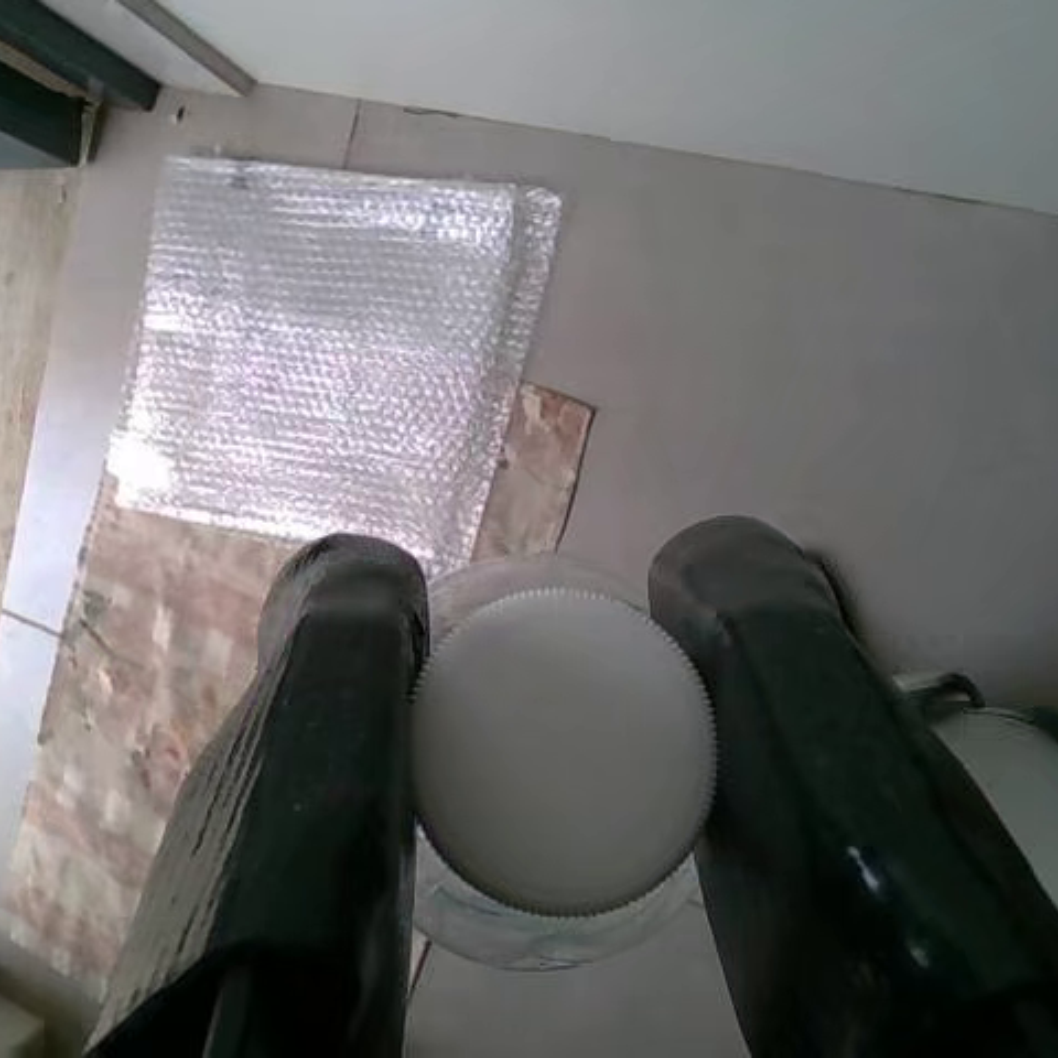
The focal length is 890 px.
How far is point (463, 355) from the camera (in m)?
0.642
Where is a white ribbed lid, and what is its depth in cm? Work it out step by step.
Location: (560, 717)
Endpoints: (563, 591), (563, 913)
Span in pixels = 913 - 591 = 322 px
True span ≈ 2.7 cm
Depth = focal length · true span / span in pixels = 890 · 2.7 / 322 = 7.5 cm
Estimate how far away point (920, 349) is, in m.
0.559
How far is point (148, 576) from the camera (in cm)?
76.1
